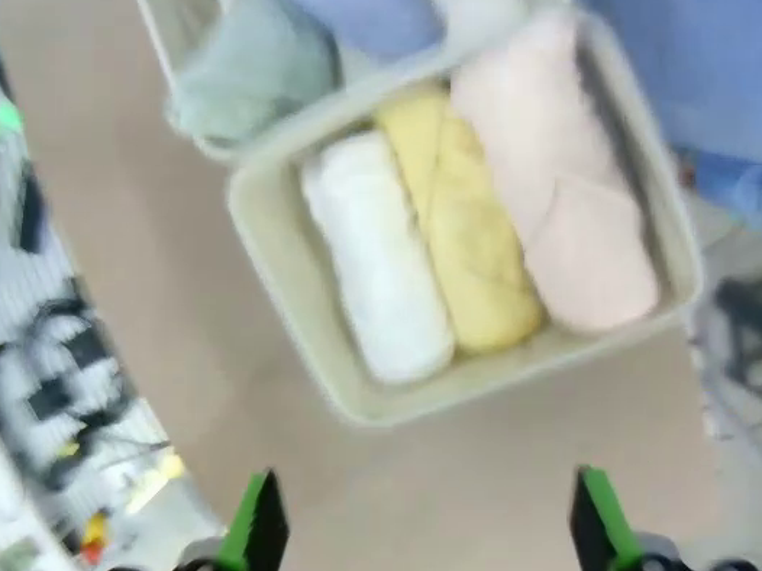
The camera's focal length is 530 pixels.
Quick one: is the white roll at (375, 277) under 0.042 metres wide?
No
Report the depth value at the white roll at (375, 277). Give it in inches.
16.2 inches
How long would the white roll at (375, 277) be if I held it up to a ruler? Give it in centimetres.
20.2 centimetres
